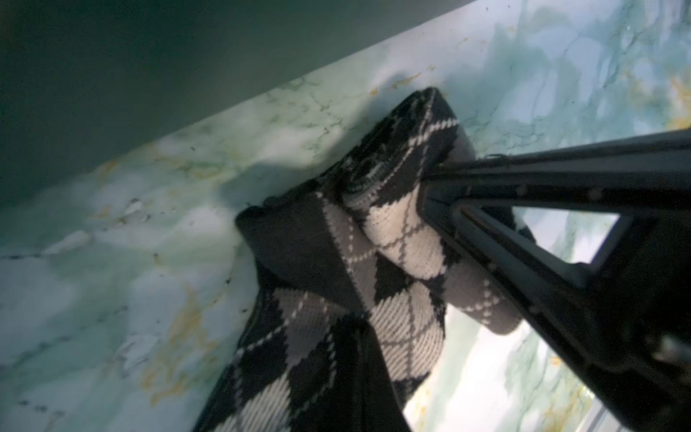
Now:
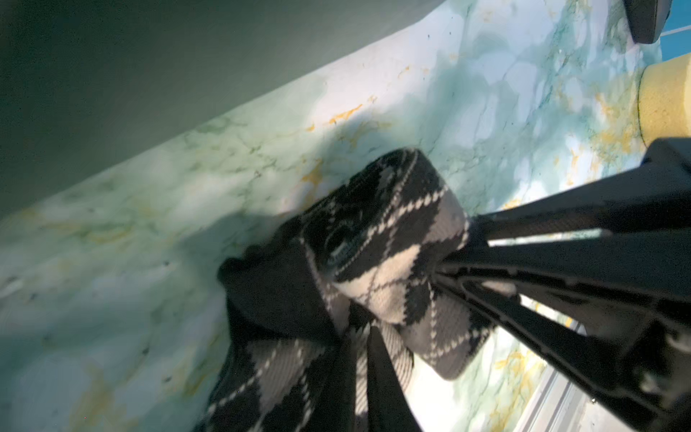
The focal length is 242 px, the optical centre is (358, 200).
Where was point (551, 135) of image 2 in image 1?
[617, 118]
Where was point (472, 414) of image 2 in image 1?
[525, 408]
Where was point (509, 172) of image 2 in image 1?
hidden
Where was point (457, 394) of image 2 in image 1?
[509, 383]
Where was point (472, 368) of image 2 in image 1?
[526, 357]
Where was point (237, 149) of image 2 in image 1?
[310, 106]
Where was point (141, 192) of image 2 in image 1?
[231, 138]
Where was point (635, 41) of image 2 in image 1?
out of view
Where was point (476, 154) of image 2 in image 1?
[534, 131]
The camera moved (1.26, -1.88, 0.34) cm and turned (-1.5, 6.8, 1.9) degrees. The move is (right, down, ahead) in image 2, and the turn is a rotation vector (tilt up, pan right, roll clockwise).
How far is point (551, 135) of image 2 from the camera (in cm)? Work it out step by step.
In image 1: (617, 118)
Lens distortion: small
Without the rotation = (617, 118) rotated by (1.5, -6.8, -1.9) degrees = (561, 113)
Shift in y = 113 - 135 = -22 px
Pixels from centre = 113 - 200 = -87 px
Depth = (focal length * move down - pixels from centre * move ahead) / shift = (242 * (-1.88) - (-87) * 0.34) / (-22) = (-454.96 - (-29.58)) / (-22) = -425.38 / (-22) = 19.3 cm
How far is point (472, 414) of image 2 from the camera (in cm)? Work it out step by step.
In image 1: (525, 408)
Lens distortion: small, but non-square pixels can throw off triangulation
Estimated depth: about 15.3 cm
